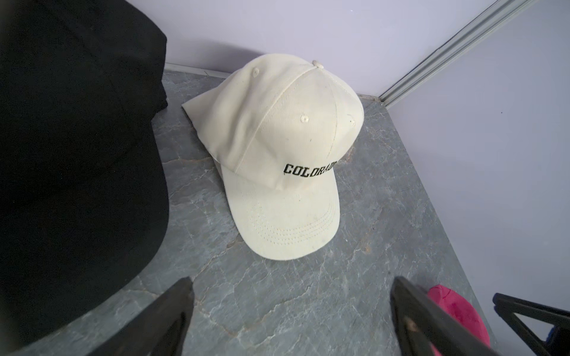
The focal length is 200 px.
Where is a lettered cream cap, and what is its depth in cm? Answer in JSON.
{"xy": [278, 122], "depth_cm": 19.4}
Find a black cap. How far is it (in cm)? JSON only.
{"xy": [84, 194], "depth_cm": 14.8}
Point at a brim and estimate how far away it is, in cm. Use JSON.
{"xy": [286, 221], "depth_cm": 25.1}
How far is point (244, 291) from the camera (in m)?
0.216
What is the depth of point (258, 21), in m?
0.288
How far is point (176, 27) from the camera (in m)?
0.253
